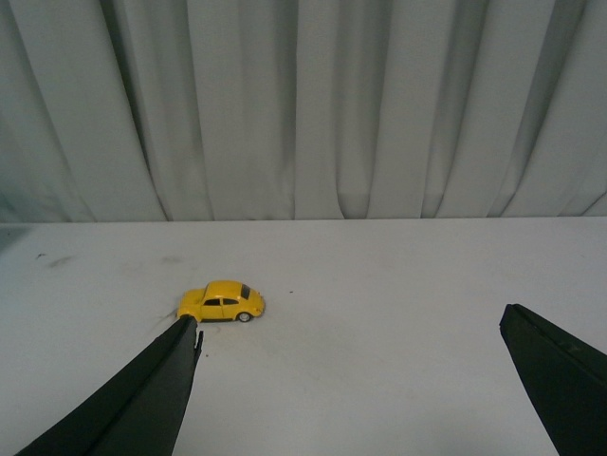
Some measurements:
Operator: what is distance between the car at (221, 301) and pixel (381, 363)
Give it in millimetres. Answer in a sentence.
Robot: My estimate is 183 mm.
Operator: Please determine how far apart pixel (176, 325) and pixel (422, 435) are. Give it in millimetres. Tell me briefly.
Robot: Approximately 316 mm.
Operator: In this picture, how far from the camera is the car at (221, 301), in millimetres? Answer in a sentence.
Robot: Its depth is about 402 mm.
